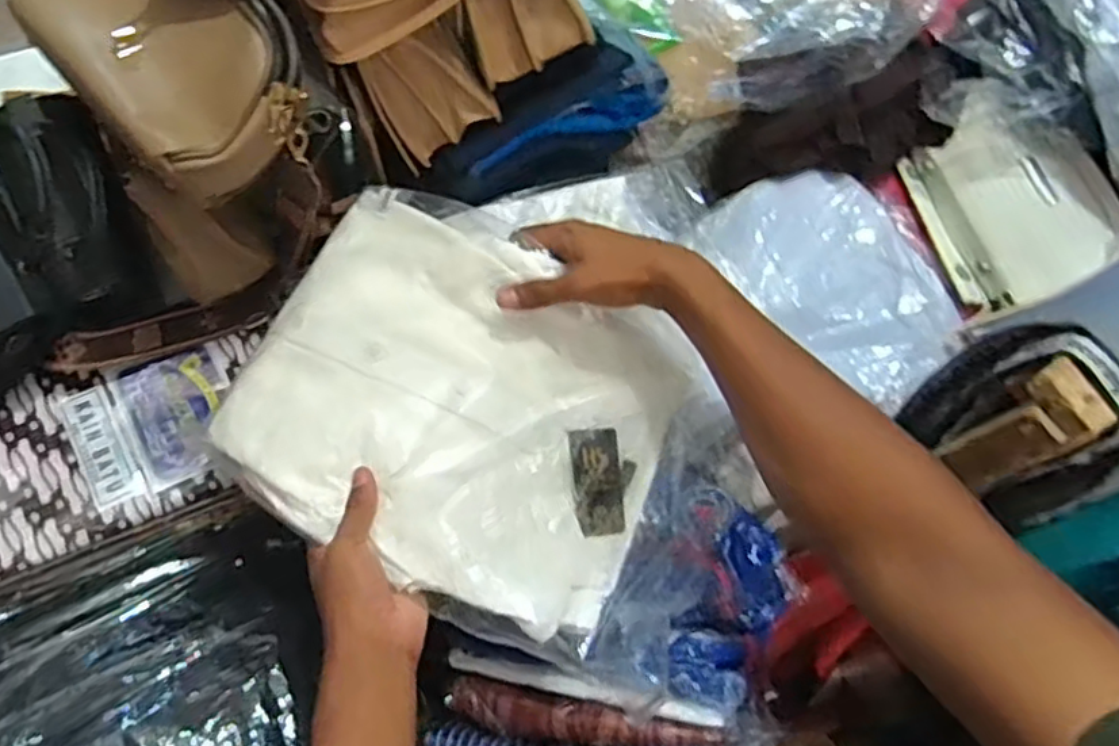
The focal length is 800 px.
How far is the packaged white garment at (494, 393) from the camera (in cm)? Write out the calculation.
Edge pixels: (276, 315), (640, 535)
Real size ≈ 32.2 cm
Apparent size = √((640 − 276)² + (535 − 315)²) = 425 px
Depth = focal length × real size / apparent size = 800 × 32.2 / 425 = 60.6 cm
